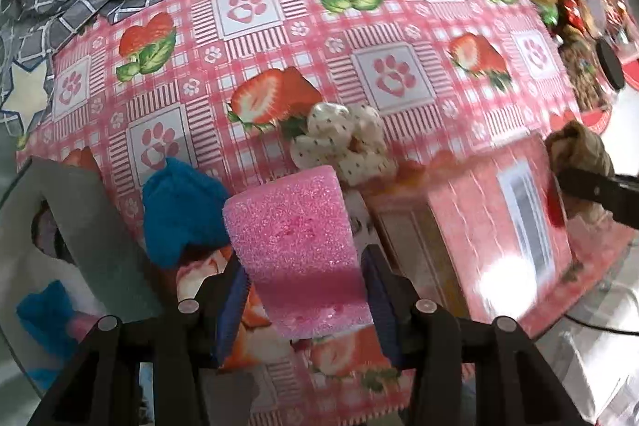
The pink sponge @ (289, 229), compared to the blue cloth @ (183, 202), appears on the right side in the image.
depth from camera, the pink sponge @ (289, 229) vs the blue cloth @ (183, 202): closer
